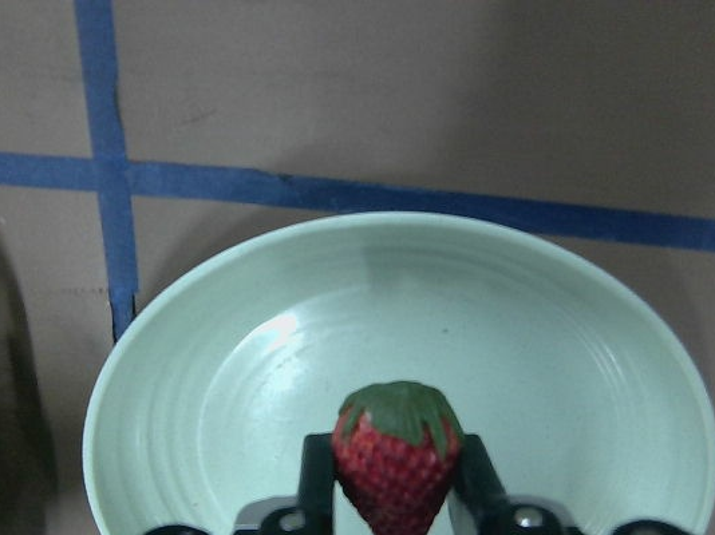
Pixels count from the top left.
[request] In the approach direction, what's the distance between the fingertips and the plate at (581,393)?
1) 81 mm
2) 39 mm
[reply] 2)
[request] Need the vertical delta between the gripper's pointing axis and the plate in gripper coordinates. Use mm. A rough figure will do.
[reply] 8 mm up
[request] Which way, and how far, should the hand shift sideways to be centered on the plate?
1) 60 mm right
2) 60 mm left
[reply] 1)
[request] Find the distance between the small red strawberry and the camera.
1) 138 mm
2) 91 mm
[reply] 1)
